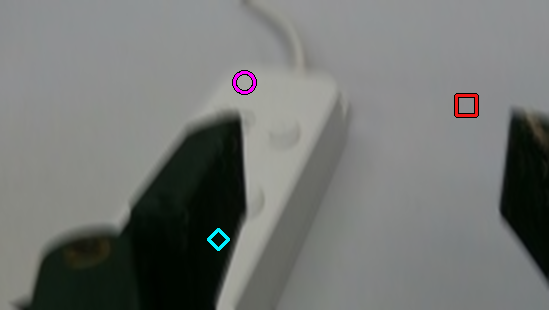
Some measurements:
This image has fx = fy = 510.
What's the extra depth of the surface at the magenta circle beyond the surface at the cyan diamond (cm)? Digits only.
18.6

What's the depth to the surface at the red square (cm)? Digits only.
27.4

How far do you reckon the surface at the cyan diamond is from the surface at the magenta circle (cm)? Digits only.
19.3

